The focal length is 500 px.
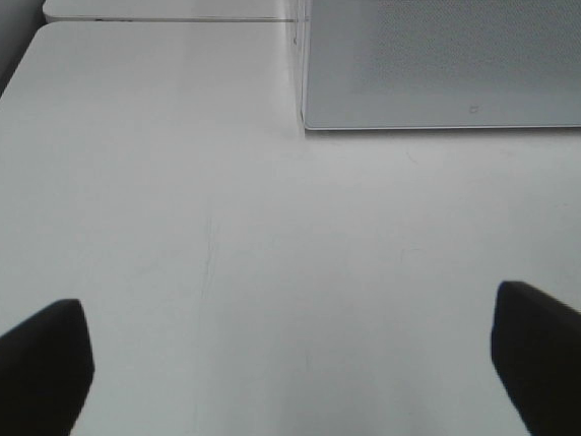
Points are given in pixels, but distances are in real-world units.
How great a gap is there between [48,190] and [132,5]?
1.188 feet

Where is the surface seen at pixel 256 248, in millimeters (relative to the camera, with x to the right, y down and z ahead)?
(-30, 27, 449)

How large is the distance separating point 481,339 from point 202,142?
33.3cm

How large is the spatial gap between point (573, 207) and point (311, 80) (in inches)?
10.96

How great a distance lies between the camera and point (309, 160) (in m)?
0.52

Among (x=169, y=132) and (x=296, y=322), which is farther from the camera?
(x=169, y=132)

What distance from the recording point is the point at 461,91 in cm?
50.4

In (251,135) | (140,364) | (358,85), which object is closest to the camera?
(140,364)

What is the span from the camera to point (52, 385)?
105 millimetres

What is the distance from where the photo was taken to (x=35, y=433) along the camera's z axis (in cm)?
9.9

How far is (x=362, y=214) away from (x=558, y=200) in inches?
7.52

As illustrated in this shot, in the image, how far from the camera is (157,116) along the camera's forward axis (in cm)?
56.7

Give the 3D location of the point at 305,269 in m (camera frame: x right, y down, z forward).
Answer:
(0.013, 0.045, 0.435)

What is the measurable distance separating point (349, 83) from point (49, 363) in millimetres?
431

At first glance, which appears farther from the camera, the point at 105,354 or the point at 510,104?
the point at 510,104

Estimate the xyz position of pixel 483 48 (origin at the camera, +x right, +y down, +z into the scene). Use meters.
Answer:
(0.181, -0.159, 0.467)

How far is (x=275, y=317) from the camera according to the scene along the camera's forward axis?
0.41 m

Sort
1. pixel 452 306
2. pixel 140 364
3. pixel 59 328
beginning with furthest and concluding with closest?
pixel 452 306
pixel 140 364
pixel 59 328

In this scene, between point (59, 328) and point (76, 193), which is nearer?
point (59, 328)

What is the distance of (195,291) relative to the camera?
422 mm

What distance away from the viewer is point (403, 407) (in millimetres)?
361

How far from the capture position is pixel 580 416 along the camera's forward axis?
0.299ft

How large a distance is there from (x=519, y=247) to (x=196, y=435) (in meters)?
0.31
